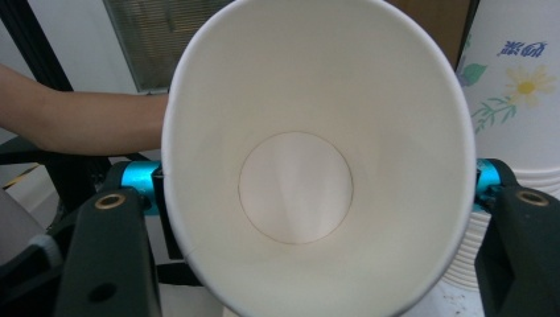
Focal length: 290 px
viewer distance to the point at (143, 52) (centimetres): 194.2
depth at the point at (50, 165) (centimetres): 44.2
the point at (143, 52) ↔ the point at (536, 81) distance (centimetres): 220.2
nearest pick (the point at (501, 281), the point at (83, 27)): point at (501, 281)
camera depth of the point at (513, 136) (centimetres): 14.0
